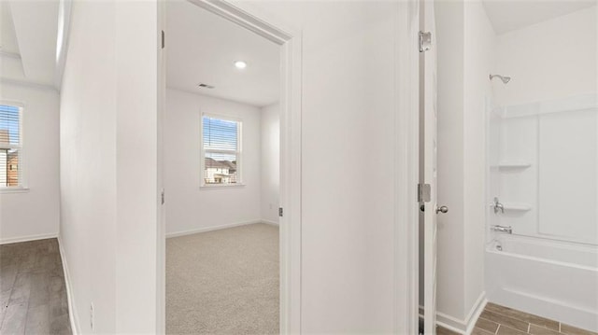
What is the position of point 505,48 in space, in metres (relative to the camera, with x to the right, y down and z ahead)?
(2.24, -1.29, 2.99)

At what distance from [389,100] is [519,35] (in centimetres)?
251

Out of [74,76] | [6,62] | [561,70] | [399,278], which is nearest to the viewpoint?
[399,278]

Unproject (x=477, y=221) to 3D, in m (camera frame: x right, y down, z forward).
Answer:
(1.50, 0.45, 2.31)

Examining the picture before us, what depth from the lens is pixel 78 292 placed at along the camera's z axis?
1.89 meters

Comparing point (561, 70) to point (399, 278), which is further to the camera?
point (561, 70)

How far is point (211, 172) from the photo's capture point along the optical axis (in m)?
5.46

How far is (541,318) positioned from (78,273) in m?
3.46

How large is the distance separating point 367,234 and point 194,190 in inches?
167

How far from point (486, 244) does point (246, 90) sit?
4.17m

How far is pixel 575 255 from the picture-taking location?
8.34ft

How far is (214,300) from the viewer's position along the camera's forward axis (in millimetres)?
2420

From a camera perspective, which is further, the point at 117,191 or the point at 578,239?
the point at 578,239

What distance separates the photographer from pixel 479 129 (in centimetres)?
237

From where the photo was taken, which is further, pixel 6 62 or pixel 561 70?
pixel 6 62

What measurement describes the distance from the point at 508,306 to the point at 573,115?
73.7 inches

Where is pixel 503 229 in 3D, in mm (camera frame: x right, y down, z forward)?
(2129, 643, 2883)

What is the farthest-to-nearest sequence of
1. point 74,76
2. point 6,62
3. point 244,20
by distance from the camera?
point 6,62, point 74,76, point 244,20

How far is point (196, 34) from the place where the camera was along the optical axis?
293cm

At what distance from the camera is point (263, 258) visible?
3.64 m

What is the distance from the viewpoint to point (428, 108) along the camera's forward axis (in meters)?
1.39

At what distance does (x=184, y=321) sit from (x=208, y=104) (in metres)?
4.10

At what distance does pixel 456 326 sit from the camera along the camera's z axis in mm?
1964
